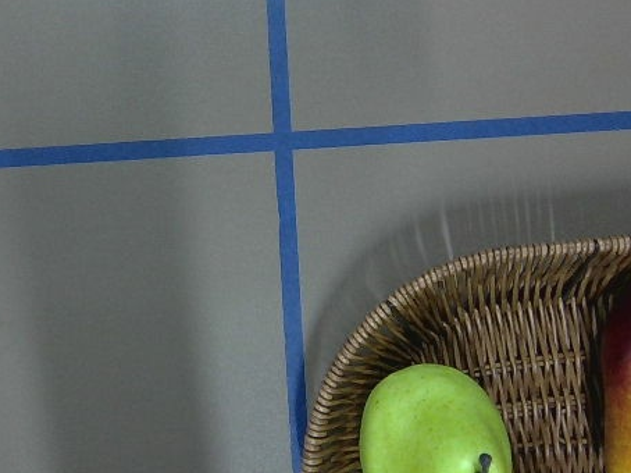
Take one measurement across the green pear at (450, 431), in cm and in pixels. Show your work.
Actual span ≈ 6.6 cm
Edge pixels: (360, 431), (506, 431)
Apparent span = 506 - 360 = 146 px
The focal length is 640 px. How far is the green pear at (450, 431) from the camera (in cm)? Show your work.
Distance = focal length · actual span / apparent span = 640 · 6.6 / 146 = 28.9 cm
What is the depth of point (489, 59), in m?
0.349
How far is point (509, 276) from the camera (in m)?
0.318
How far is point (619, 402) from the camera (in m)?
0.300
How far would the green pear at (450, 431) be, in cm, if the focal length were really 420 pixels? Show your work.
Distance = focal length · actual span / apparent span = 420 · 6.6 / 146 = 19.0 cm
